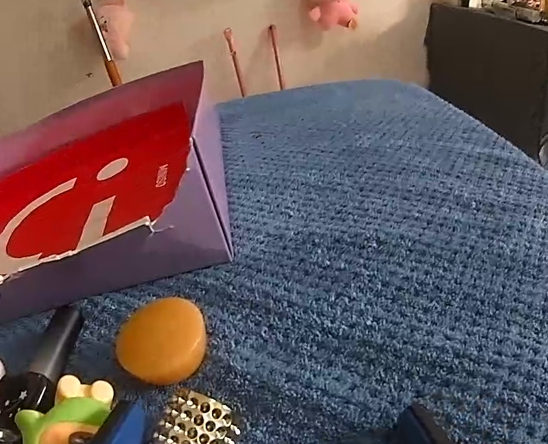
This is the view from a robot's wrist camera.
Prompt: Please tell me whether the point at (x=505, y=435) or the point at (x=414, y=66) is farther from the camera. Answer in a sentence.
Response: The point at (x=414, y=66) lies farther out.

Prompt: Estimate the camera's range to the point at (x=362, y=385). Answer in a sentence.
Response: Its depth is about 123 millimetres.

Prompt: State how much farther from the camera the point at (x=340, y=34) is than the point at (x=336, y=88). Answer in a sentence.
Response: My estimate is 904 millimetres.

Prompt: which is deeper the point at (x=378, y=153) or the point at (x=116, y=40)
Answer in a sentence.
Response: The point at (x=116, y=40) lies farther out.

